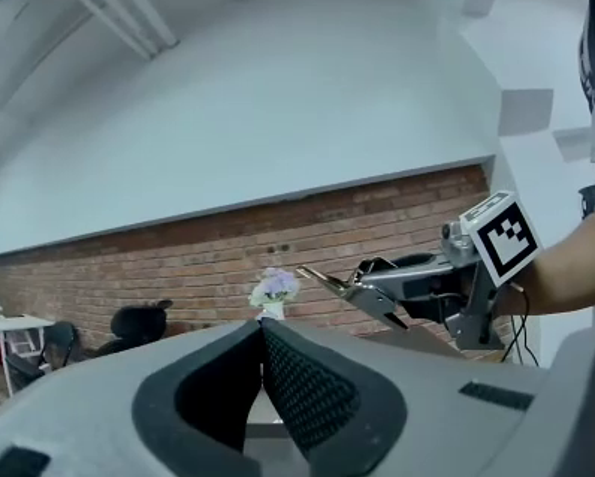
Q1. Estimate depth: pixel 139,213. (in cm)
A1. roughly 100.8 cm

Q2. For this photo, is pixel 180,63 or pixel 275,293 closer to the camera?
A2. pixel 275,293

Q3. What depth does the camera see pixel 358,220 at, in cm?
A3. roughly 103.7 cm

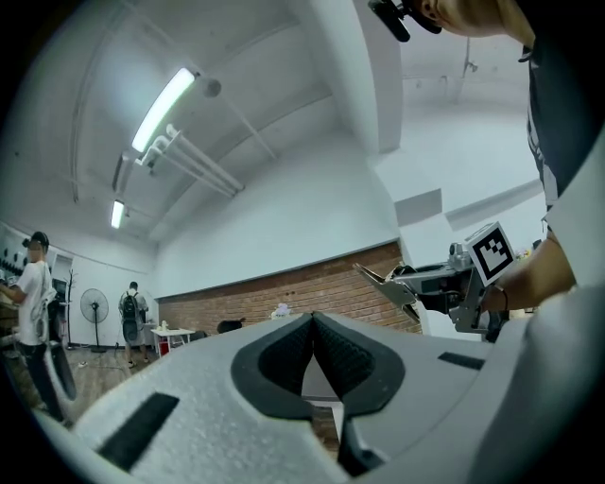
Q4. Estimate depth: pixel 217,217. (in cm)
A4. roughly 199.8 cm

Q5. For this photo, is pixel 376,132 or pixel 349,198 closer to the camera?
A5. pixel 376,132

Q6. What depth does the camera see pixel 198,185 at, in cm?
A6. roughly 200.9 cm

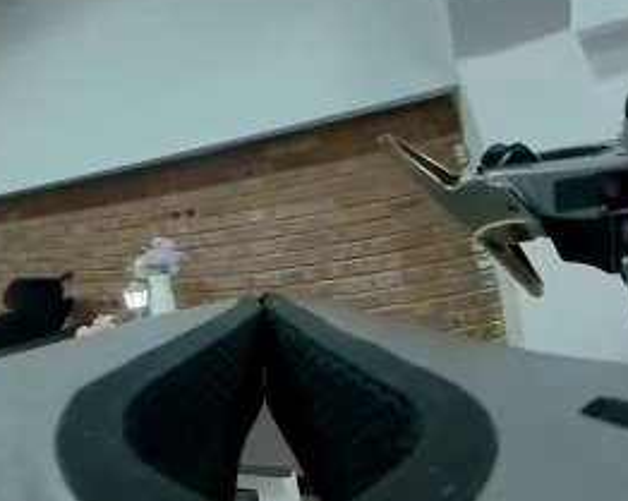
Q7. Estimate depth: pixel 157,296. (in cm)
A7. roughly 117.8 cm

Q8. For this photo, is pixel 439,17 or pixel 135,37 closer to the camera?
A8. pixel 439,17

Q9. What depth does the camera see pixel 272,109 at, in cm?
A9. roughly 115.0 cm

